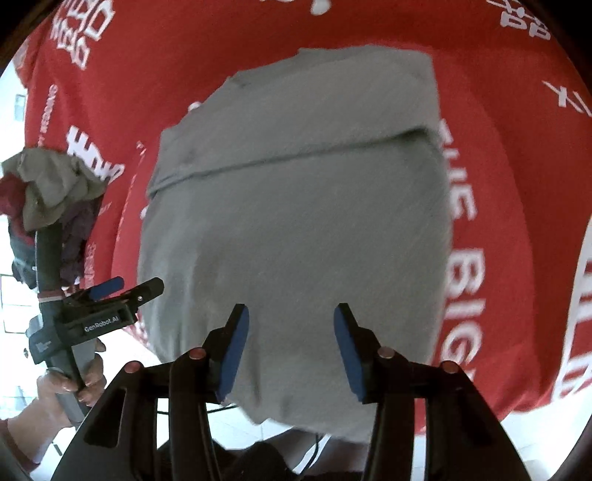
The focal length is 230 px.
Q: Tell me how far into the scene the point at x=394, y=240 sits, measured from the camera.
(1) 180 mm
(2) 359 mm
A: 1
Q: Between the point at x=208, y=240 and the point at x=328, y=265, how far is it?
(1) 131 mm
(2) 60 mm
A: 1
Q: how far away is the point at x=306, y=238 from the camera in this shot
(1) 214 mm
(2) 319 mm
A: 1
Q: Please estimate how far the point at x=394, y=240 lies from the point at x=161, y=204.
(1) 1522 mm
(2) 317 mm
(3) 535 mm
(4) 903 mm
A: 2
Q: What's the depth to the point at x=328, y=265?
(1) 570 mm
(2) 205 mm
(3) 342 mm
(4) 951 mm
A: 2
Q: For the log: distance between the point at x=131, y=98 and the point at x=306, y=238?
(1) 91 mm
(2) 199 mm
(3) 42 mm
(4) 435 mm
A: 4
